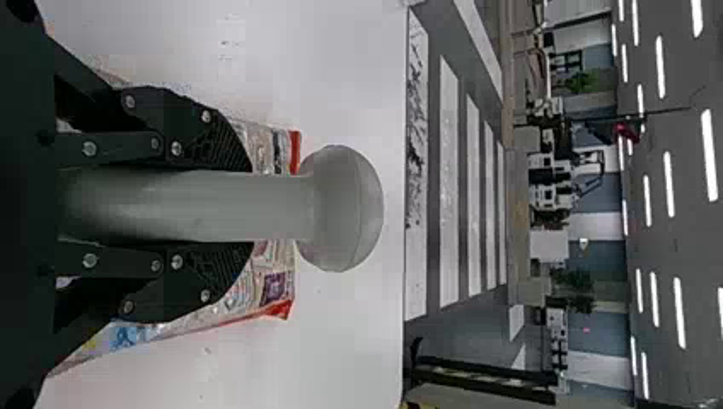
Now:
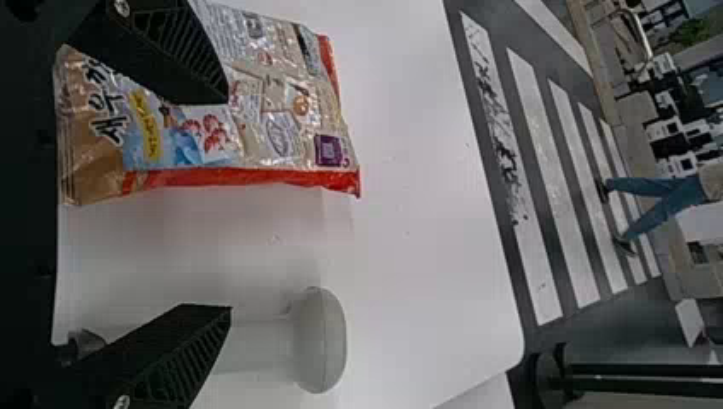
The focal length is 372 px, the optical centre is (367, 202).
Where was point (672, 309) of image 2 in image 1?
[506, 311]
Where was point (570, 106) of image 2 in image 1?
[478, 124]
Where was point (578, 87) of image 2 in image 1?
[489, 107]
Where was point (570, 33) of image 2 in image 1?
[495, 55]
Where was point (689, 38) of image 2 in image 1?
[578, 88]
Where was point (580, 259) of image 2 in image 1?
[451, 265]
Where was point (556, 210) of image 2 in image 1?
[444, 218]
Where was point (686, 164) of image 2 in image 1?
[548, 194]
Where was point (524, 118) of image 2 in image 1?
[438, 129]
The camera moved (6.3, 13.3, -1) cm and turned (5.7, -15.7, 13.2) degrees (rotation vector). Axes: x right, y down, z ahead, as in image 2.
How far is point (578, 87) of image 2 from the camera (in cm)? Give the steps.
Same point in image 1: (489, 107)
Lens distortion: small
Without the rotation = (489, 107) rotated by (-5.7, 15.7, -13.2) degrees = (585, 95)
Parallax in y = 95 - 87 = 8 px, too small to triangulate
Depth by eye: about 481.4 cm
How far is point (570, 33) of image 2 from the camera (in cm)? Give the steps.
Same point in image 1: (495, 55)
Lens distortion: small
Without the rotation = (495, 55) rotated by (-5.7, 15.7, -13.2) degrees = (576, 41)
Parallax in y = 41 - 33 = 8 px, too small to triangulate
Depth by eye: about 554.1 cm
